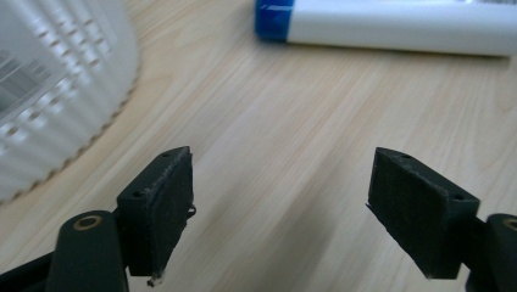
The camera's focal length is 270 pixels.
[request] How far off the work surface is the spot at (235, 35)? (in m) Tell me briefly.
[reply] Measured up from the work surface, the spot at (235, 35) is at 0.000 m.
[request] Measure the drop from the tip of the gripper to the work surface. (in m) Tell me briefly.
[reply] To bring its tips level with the work surface, the hand must descend 0.023 m.
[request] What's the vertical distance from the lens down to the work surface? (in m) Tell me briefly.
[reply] The lens's height over the work surface is 0.130 m.
